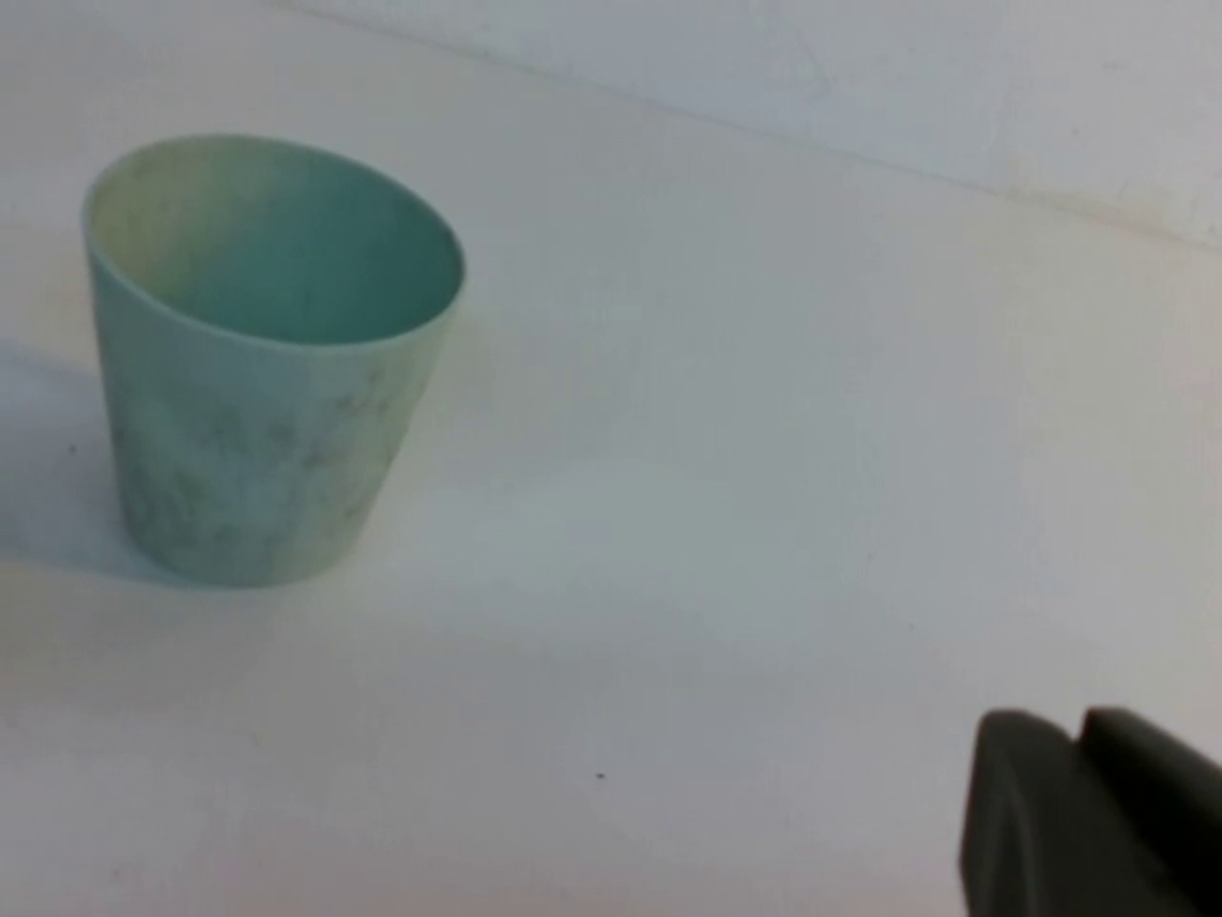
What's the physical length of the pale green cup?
Roughly 0.106 m

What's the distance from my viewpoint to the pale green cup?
Roughly 0.226 m

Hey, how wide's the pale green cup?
Roughly 0.073 m

